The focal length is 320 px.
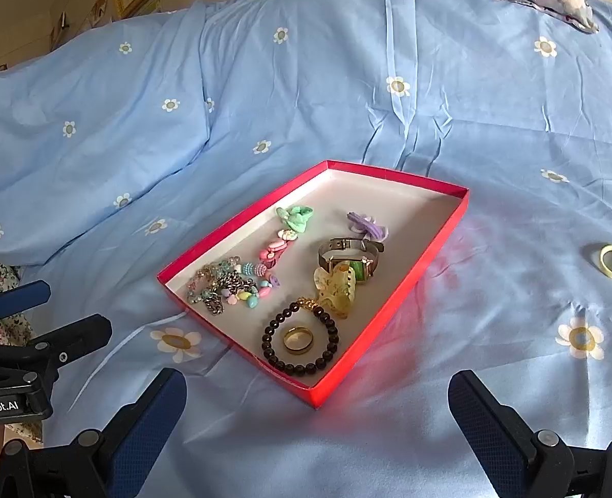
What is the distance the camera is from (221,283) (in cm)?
29.3

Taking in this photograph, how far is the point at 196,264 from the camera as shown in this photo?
32.9 cm

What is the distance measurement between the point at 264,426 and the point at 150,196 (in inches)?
24.61

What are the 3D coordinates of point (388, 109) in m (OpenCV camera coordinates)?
(0.153, -0.267, 0.544)

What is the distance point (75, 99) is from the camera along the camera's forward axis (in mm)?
604

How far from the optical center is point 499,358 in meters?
0.169

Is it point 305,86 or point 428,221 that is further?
point 305,86

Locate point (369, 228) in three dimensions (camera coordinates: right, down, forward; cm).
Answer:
(6.1, -2.0, 30.0)

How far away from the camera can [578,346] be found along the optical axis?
156 millimetres

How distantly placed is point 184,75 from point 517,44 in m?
0.856

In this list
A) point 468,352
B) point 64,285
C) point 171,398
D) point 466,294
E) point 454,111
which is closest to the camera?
point 171,398

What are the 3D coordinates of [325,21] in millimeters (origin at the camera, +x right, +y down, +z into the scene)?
(37, -506, 564)

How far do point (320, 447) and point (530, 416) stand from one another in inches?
4.81

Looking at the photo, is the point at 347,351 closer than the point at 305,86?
Yes

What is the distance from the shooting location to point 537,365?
6.12 inches

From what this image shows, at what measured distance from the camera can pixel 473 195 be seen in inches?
14.03

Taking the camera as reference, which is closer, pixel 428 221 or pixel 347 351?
pixel 347 351

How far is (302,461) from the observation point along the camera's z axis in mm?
139

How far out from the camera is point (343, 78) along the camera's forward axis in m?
0.584

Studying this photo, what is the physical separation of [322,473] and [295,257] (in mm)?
217

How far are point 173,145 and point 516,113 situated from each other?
78.8cm

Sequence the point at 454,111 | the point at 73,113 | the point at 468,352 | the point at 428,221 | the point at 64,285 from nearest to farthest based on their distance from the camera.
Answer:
1. the point at 468,352
2. the point at 428,221
3. the point at 64,285
4. the point at 454,111
5. the point at 73,113

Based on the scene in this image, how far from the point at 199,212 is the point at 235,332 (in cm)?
30.8
